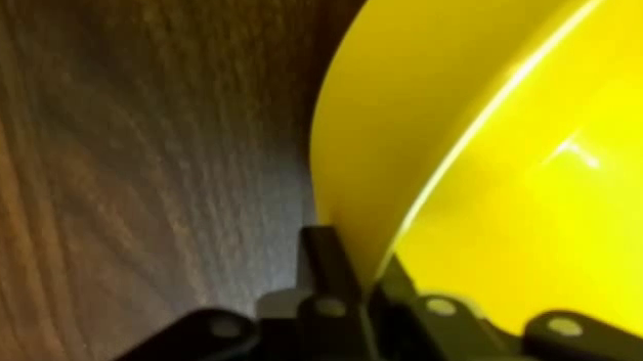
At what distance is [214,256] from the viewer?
0.239m

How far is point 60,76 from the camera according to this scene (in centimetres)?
18.4

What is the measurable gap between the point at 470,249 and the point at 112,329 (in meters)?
0.119

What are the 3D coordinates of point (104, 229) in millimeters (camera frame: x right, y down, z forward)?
(-64, 15, 215)

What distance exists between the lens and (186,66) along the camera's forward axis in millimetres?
199

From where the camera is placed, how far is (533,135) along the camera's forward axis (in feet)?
0.838

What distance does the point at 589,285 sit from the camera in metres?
0.252

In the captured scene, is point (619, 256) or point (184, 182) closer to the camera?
point (184, 182)

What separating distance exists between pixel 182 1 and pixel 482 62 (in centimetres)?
8.9

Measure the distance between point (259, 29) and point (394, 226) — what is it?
0.087 m

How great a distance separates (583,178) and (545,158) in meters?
0.013

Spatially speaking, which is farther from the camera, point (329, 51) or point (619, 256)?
point (619, 256)

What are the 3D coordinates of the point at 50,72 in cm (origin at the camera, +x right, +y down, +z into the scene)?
(-6.8, -2.8, 18.3)

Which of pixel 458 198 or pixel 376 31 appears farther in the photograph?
pixel 458 198

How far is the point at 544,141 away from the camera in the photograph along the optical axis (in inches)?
10.17

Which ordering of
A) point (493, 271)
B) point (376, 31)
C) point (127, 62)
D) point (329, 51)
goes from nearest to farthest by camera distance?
point (376, 31) < point (127, 62) < point (329, 51) < point (493, 271)

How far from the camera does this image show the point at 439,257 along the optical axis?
0.245 meters

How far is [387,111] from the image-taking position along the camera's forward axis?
0.149 metres

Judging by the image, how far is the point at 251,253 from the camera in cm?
24.6

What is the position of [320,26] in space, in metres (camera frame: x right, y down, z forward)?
(-0.001, -0.043, 0.212)

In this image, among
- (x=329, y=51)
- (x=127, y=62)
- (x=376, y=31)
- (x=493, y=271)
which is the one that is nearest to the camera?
(x=376, y=31)

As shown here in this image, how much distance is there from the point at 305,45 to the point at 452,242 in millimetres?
82

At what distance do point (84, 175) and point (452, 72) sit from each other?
0.112 meters
